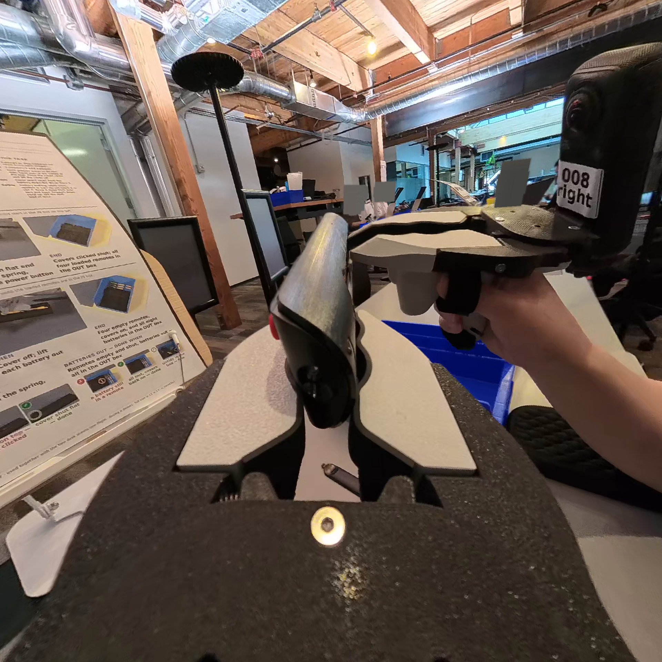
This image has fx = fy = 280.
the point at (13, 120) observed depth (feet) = 8.9
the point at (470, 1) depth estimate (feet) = 12.7
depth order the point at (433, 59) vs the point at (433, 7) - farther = point at (433, 59)
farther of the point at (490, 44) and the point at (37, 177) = point at (490, 44)
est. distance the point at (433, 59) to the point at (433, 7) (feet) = 2.5
